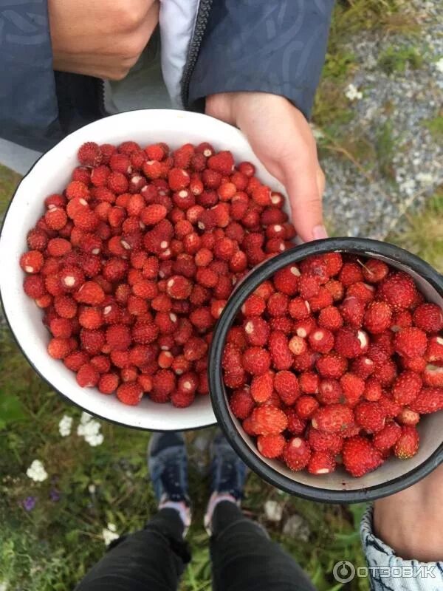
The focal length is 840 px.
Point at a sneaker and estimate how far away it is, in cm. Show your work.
Position in the image: (170, 473)
Edges: (162, 433), (185, 529)
Apparent span = sqrt((185 - 162)^2 + (529 - 433)^2) = 99 px
True span ≈ 19.0 cm
Distance from the camera = focal length * true span / apparent span = 840 * 19.0 / 99 = 161.2 cm
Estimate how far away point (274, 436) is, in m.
1.053
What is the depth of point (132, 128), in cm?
122.6
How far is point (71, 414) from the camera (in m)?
1.631
